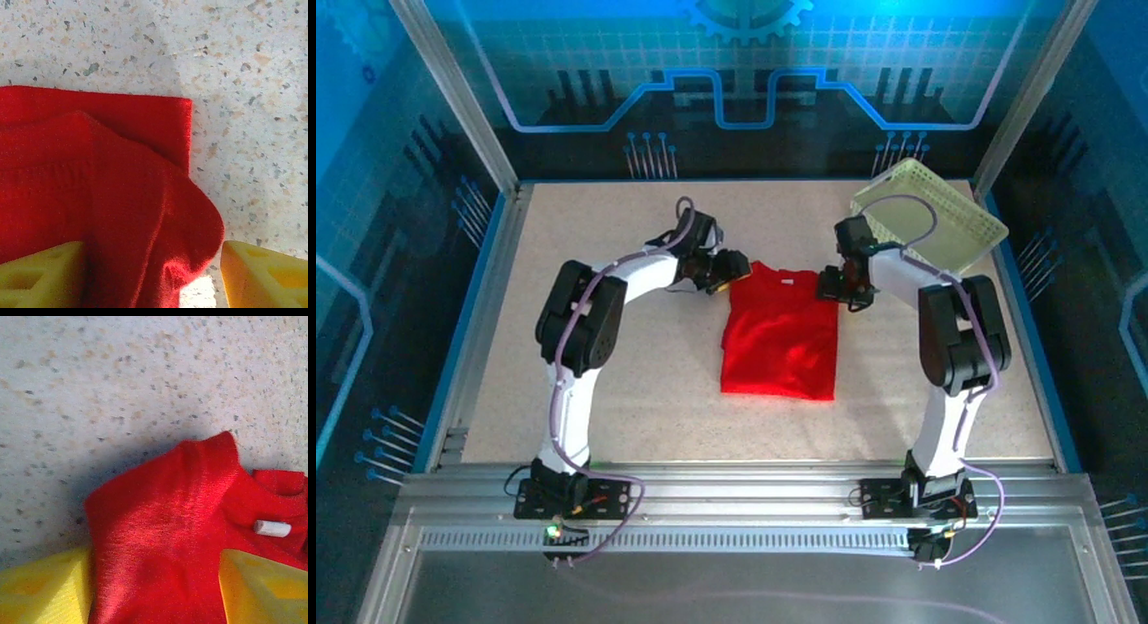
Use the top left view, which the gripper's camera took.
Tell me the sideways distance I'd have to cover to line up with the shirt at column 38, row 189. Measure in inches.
1.9 inches left or so.
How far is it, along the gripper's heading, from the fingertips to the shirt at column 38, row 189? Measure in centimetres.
2.0 centimetres.
